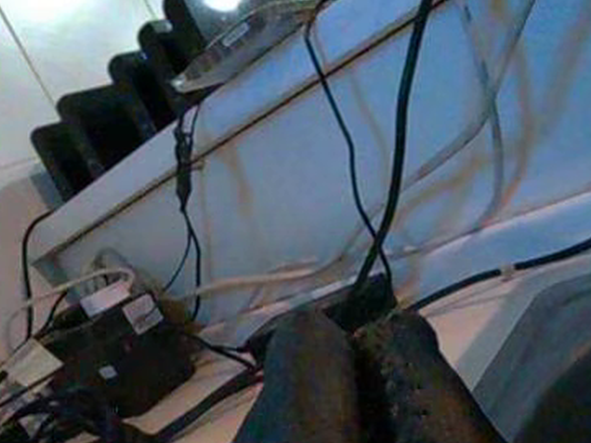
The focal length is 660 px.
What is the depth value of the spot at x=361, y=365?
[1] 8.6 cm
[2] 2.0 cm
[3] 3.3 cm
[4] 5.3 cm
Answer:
1
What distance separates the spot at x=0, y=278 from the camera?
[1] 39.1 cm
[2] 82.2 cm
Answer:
2
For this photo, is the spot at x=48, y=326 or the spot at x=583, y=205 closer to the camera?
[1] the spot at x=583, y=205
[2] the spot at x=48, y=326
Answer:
1
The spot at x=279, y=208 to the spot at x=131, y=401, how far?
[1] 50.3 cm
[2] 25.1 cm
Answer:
2
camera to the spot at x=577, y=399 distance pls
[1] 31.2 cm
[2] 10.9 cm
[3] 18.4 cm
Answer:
1
